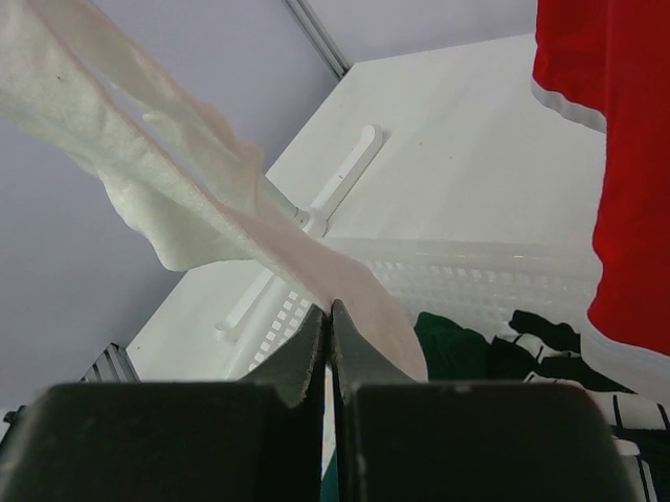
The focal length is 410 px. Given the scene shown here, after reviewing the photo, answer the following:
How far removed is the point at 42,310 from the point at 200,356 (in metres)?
0.323

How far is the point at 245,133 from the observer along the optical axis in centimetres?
81.2

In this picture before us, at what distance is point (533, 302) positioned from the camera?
0.259 metres

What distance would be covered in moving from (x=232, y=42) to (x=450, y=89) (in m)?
0.425

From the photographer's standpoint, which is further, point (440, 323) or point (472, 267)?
point (440, 323)

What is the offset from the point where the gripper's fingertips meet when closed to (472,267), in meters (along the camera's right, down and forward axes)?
(0.094, -0.011, 0.121)

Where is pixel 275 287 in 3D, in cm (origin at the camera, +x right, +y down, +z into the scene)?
(-5.2, 3.2, 37.4)

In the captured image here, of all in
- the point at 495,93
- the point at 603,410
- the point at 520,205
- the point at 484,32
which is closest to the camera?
the point at 603,410

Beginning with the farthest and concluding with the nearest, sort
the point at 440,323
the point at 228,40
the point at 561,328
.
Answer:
the point at 228,40
the point at 440,323
the point at 561,328

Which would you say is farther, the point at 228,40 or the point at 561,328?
the point at 228,40

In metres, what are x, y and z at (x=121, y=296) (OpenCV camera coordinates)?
(-0.386, 0.081, 0.745)

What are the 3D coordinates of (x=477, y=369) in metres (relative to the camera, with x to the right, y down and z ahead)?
(0.100, 0.081, 0.281)

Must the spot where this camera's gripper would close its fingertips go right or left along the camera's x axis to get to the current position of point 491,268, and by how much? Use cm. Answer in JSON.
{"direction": "right", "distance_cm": 10.3}

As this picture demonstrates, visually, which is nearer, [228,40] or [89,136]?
[89,136]

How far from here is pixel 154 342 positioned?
2.167 feet

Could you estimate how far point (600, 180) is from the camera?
362 millimetres

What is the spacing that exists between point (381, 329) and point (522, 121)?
0.398 m

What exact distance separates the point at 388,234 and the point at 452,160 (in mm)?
120

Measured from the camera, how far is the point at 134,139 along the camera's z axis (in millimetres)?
132

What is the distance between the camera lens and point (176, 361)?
0.591 m

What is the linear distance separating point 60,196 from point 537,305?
703 millimetres

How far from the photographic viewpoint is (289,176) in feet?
2.360

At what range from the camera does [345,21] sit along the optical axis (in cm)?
78.1

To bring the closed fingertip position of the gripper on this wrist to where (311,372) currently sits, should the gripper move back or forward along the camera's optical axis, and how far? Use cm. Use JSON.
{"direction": "back", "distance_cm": 6.5}

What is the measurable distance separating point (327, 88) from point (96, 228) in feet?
1.790

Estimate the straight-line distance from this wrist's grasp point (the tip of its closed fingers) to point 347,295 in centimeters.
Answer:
1.3

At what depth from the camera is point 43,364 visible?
2.274 feet
